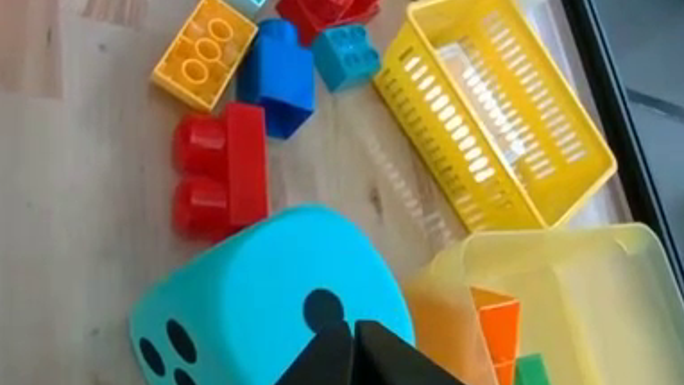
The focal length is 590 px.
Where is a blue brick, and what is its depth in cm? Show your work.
Pixel: (278, 68)
Endpoints: (276, 18), (276, 136)
Size in pixels = 136 − 18 = 118 px
Actual size ≈ 6.2 cm
Distance from the camera = focal length × actual size ÷ size in pixels = 590 × 6.2 ÷ 118 = 31.0 cm
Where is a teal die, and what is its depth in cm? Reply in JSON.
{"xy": [298, 276], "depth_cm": 20.3}
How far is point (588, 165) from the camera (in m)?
0.394
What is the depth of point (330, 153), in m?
0.341
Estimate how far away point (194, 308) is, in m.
0.187
